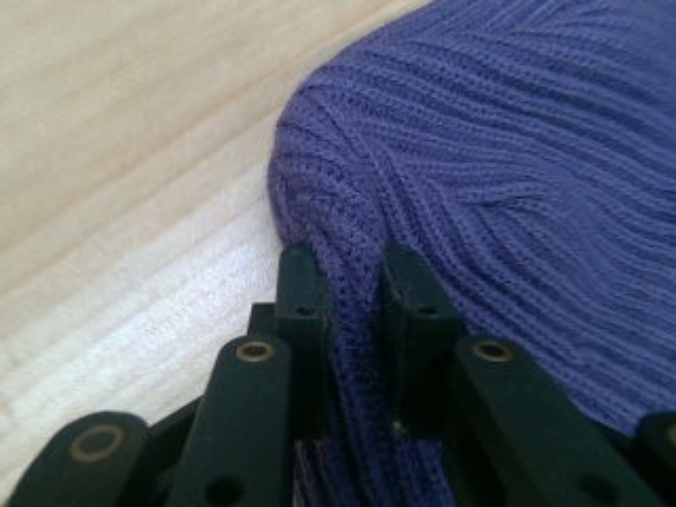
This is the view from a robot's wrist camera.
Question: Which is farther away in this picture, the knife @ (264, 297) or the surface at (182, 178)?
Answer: Not visible.

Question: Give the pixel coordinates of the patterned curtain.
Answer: Patterned curtain not found.

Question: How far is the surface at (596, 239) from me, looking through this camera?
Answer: Approximately 135 mm.

